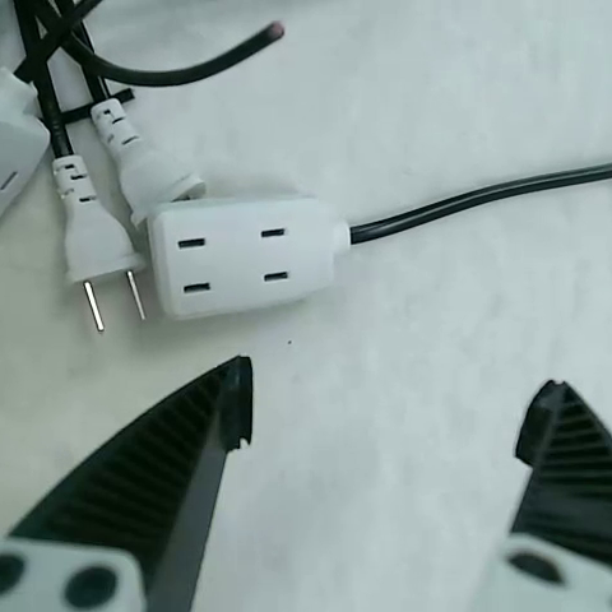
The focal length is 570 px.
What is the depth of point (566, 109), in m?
0.182
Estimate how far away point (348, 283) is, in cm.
18.3
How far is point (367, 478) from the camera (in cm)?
18.4
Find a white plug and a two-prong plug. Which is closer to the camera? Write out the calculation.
White plug: pixel (228, 255), depth ≈ 15.5 cm
Two-prong plug: pixel (101, 254), depth ≈ 17.8 cm
Depths: 15.5 < 17.8
Closer: white plug
